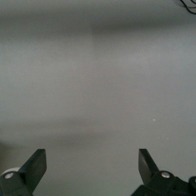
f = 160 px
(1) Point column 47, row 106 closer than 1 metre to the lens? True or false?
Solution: True
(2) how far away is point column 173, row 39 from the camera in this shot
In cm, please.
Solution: 52.1 centimetres
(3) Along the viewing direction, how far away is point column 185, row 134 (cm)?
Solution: 56.6 centimetres
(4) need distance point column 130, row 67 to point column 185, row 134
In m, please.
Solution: 0.316 metres
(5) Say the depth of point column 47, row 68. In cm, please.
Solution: 56.6 centimetres
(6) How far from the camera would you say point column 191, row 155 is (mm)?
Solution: 577 millimetres
